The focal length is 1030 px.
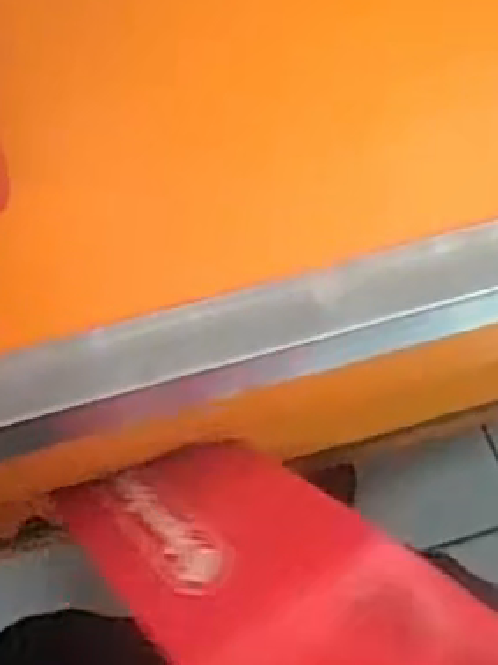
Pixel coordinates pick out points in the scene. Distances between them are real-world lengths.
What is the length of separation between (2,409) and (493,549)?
91.9 cm

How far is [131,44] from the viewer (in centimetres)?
40.2

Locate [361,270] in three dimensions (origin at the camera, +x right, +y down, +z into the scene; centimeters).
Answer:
(3.2, -1.8, 28.9)

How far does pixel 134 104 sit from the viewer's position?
0.408 m

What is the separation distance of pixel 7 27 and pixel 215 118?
87 millimetres

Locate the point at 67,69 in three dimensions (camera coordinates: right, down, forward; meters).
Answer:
(-0.071, -0.103, 0.399)

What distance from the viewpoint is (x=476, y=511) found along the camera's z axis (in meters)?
1.119

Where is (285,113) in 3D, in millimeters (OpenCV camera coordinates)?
(15, -89, 412)

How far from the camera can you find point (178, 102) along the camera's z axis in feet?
1.343

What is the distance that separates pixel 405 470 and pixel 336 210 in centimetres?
76.6

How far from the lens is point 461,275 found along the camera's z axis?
0.961 ft

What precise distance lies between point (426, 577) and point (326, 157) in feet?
0.653

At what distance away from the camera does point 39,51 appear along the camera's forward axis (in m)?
0.392

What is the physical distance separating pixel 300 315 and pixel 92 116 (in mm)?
164

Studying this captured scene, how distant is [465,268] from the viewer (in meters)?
0.292

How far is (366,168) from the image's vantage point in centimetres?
40.9

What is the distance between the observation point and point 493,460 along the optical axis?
1.120 metres
